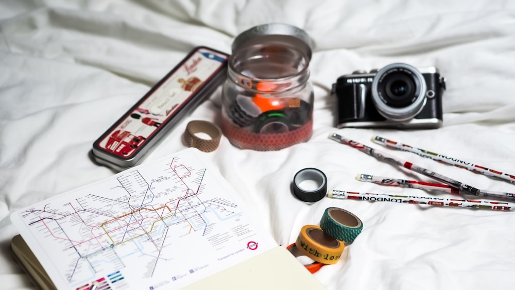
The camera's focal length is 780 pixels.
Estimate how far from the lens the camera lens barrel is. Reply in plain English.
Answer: Its depth is about 33.0 inches.
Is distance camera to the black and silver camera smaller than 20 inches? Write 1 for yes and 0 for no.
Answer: 0
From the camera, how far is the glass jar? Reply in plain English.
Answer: The depth is 32.1 inches.
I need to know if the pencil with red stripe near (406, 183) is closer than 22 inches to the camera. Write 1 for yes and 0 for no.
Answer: 0
